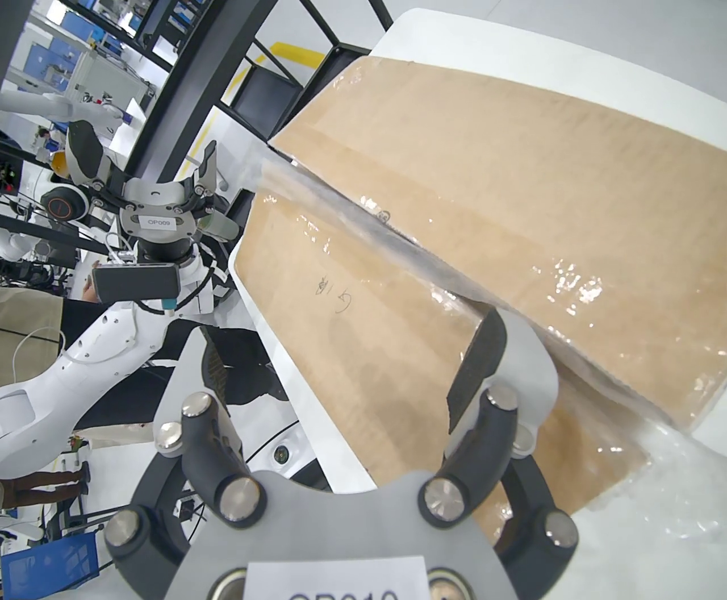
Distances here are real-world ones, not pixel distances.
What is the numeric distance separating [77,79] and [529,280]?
416.1cm

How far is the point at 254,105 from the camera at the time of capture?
160.4 centimetres

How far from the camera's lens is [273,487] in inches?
2.39

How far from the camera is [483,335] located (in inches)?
3.82

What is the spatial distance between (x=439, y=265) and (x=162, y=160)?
0.68 m

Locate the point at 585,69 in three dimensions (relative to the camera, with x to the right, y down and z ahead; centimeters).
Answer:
(26.3, -26.7, 26.0)

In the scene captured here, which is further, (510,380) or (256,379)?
(256,379)

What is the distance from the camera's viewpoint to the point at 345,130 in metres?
0.21

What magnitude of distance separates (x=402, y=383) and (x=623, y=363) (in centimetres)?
9.9

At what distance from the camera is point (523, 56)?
0.30m

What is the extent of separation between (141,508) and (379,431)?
0.12 meters

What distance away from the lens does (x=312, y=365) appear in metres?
0.21

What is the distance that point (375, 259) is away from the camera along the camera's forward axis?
174 mm

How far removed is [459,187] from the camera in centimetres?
14.8

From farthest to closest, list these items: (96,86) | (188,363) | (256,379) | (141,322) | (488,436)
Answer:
(96,86) > (256,379) > (141,322) > (188,363) > (488,436)

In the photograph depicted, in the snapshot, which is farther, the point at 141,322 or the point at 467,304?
the point at 141,322

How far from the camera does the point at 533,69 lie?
0.29 m

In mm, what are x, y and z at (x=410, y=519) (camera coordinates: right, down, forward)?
(12, 43, 55)

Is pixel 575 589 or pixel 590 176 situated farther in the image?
pixel 575 589

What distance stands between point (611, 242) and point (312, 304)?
0.18 metres

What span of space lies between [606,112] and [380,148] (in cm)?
12.7

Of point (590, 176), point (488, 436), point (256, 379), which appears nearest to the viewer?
point (488, 436)

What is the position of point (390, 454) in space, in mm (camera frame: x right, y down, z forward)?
(23, 87, 161)
